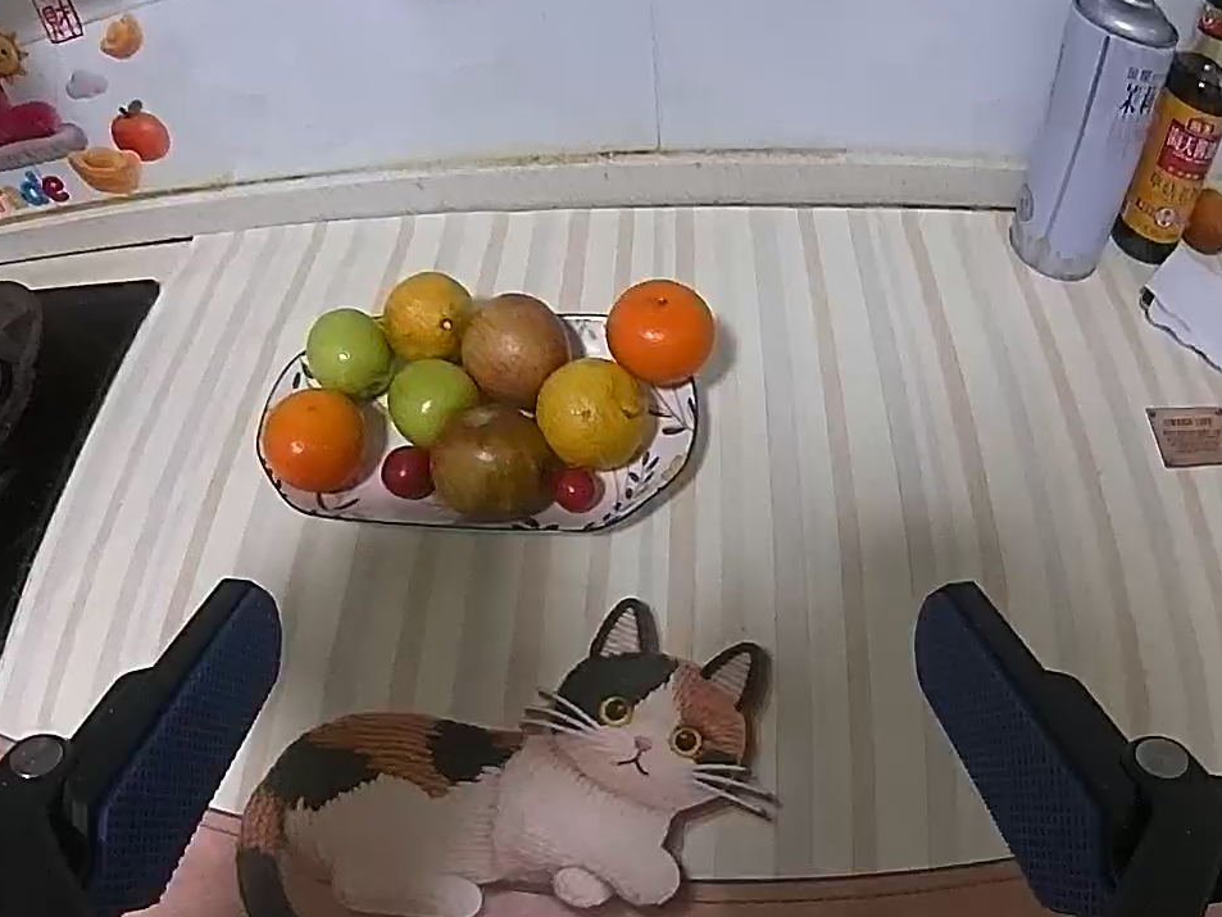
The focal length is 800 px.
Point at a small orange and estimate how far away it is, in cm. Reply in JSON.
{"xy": [661, 322], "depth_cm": 44.2}
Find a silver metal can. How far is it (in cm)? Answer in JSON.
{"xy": [1116, 45], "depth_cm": 38.9}
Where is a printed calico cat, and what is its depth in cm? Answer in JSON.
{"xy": [410, 808], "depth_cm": 35.0}
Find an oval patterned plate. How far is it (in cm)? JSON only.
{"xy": [639, 485], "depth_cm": 44.7}
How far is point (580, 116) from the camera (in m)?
0.575
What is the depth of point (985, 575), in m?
0.399
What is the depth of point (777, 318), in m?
0.535
